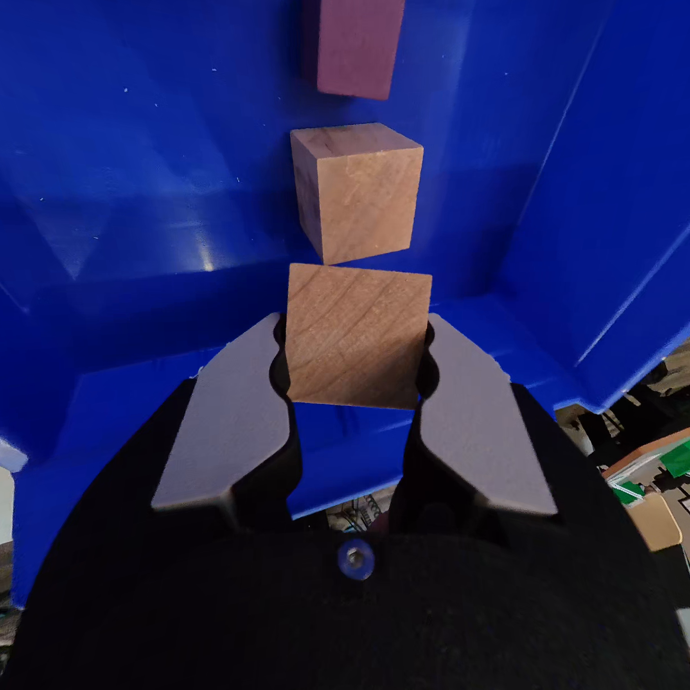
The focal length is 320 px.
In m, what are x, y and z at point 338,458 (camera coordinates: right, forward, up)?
(-0.003, 0.153, -0.055)

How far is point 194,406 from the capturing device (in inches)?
3.21

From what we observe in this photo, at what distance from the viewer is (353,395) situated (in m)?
0.117

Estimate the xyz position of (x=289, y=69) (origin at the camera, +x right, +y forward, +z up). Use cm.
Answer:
(-2.0, 11.2, 9.8)

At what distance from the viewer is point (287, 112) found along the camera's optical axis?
12.0cm

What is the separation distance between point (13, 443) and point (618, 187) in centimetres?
28.0

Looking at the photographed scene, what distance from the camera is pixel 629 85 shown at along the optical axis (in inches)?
4.97

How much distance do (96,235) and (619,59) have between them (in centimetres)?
22.8

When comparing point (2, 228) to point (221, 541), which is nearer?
point (221, 541)

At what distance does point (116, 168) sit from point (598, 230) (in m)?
0.211

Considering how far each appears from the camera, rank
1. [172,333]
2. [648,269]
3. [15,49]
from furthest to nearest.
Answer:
[172,333] > [648,269] > [15,49]

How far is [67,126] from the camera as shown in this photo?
0.349 feet

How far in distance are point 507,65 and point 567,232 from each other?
0.085m

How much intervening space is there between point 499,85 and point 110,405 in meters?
0.237

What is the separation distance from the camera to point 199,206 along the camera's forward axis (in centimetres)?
13.4

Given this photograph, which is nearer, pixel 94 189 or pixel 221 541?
pixel 221 541

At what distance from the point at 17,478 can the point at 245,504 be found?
0.145 metres

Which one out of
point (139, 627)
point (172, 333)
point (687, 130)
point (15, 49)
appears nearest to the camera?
point (139, 627)

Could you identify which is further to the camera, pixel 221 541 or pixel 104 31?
pixel 104 31

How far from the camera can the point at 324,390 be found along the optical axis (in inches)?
4.58

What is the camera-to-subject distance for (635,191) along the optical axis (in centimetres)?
13.3

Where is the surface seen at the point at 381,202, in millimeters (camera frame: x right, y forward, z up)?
(13, 115, 52)

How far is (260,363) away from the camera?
0.096 metres
